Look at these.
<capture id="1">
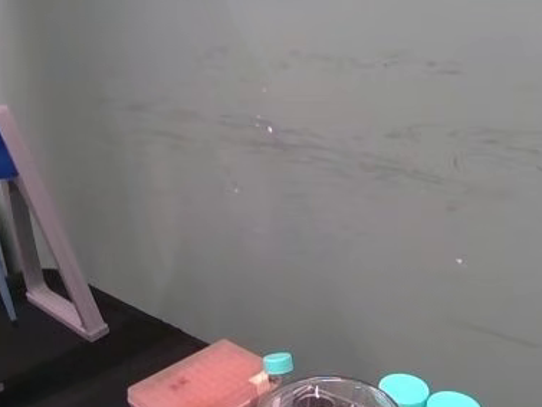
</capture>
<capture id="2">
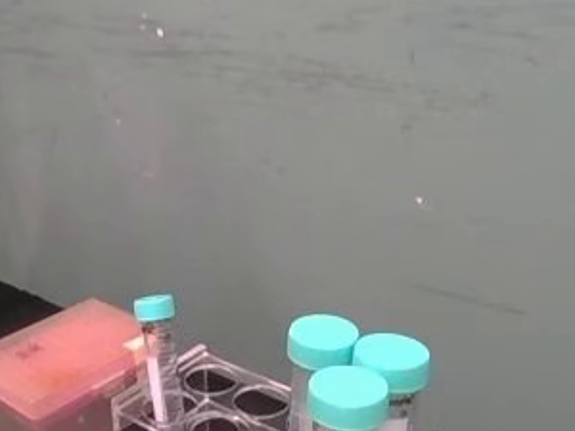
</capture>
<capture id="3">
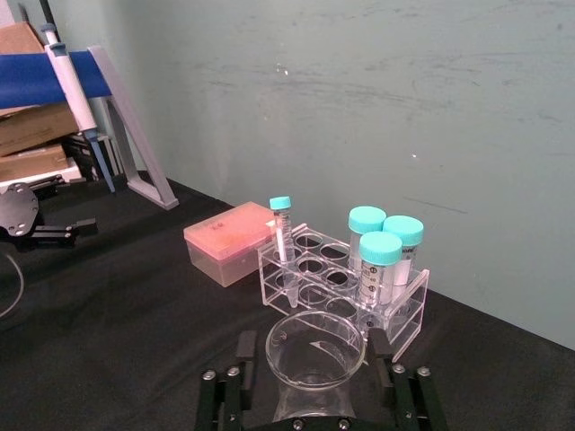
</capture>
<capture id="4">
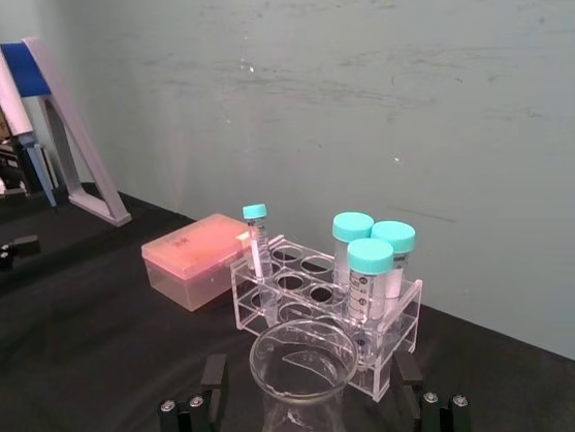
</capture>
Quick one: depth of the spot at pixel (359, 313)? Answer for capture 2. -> around 81.4cm
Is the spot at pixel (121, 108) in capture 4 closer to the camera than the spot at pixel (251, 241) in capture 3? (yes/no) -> no
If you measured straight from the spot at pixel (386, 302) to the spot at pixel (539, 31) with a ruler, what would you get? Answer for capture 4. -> around 42.5cm
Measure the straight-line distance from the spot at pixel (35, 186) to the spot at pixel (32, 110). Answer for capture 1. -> around 84.9cm
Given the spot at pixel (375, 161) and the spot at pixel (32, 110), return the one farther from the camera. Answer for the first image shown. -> the spot at pixel (32, 110)
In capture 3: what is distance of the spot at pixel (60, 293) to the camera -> around 45.0cm
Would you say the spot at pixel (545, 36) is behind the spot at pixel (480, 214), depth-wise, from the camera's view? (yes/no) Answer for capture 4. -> no
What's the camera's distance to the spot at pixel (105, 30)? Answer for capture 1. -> around 110.5cm
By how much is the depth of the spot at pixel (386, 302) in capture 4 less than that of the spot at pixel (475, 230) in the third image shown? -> 31.0cm
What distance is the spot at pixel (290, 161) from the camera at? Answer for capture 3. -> around 89.8cm
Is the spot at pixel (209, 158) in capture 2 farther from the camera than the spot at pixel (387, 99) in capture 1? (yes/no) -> yes
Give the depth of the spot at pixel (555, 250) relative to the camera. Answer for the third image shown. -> around 55.5cm
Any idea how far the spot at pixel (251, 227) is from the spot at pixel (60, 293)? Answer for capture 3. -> around 25.9cm
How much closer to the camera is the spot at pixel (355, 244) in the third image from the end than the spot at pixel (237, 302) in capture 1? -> 26.1cm
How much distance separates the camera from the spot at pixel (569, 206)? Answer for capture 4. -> around 56.0cm
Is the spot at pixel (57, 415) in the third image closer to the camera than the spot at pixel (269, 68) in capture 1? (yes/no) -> yes
